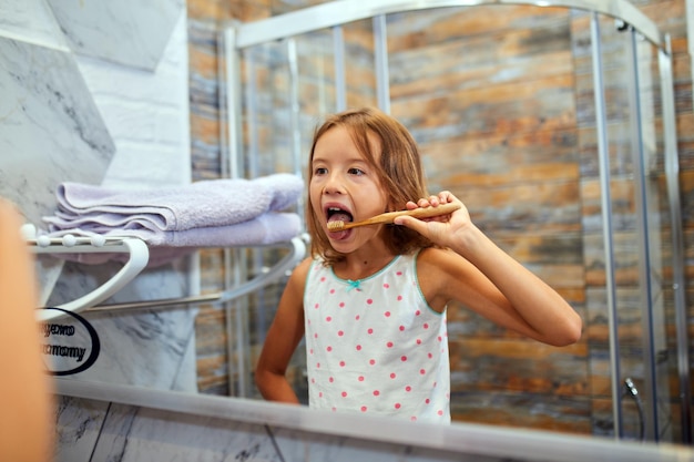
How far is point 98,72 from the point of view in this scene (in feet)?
4.09

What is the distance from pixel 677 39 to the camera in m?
1.43

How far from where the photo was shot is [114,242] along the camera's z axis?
102 cm

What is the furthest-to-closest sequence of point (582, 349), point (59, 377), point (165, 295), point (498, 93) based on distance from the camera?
point (498, 93), point (582, 349), point (165, 295), point (59, 377)

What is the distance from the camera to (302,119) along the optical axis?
5.02ft

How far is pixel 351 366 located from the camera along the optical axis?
3.06ft

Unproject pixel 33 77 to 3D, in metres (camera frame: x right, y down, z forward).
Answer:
(-0.51, -0.25, 1.12)

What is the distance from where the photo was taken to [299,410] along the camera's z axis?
2.37 ft

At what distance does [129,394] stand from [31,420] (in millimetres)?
396

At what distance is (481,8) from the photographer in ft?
6.30

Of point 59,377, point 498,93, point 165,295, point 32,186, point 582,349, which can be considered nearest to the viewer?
point 59,377

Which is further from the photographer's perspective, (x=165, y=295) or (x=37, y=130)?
(x=165, y=295)

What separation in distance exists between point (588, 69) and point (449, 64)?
19.5 inches

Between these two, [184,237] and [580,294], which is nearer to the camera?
[184,237]

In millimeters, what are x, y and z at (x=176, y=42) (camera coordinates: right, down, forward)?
(-357, -395, 1445)

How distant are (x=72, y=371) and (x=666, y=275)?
3.88 ft

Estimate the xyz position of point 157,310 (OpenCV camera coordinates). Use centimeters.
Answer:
(-36, 15, 133)

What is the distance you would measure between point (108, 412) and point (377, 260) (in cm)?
41

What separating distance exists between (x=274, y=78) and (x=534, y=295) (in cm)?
95

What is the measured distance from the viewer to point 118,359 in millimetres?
1122

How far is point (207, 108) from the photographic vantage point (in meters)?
1.54

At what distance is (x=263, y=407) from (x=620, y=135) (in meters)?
1.08

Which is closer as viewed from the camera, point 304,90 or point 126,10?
point 126,10
